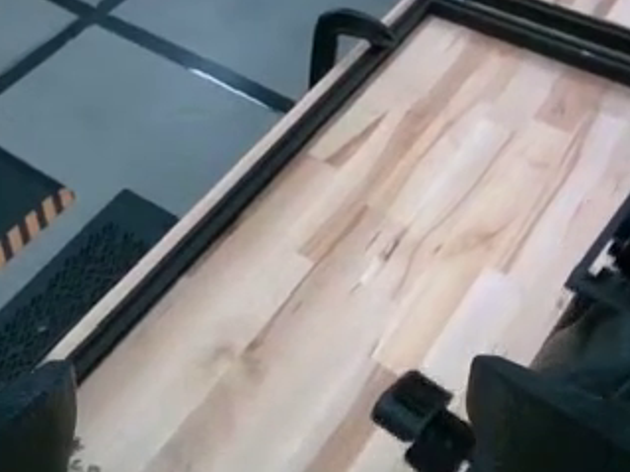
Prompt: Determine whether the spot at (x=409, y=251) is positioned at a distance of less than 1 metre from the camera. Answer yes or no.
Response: yes

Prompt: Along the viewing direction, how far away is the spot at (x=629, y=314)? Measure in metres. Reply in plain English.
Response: The photo places the spot at (x=629, y=314) at a depth of 0.31 metres.

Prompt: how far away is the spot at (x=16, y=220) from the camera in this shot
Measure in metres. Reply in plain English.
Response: The z-distance from the camera to the spot at (x=16, y=220) is 1.72 metres.

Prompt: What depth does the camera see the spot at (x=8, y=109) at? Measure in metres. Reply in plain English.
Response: In this image, the depth of the spot at (x=8, y=109) is roughly 2.03 metres.

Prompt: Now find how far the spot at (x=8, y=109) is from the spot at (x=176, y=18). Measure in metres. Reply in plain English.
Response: The 3D distance between the spot at (x=176, y=18) and the spot at (x=8, y=109) comes to 0.71 metres.

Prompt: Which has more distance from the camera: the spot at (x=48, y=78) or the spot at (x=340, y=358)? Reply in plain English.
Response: As for the spot at (x=340, y=358) and the spot at (x=48, y=78), the farther away is the spot at (x=48, y=78).

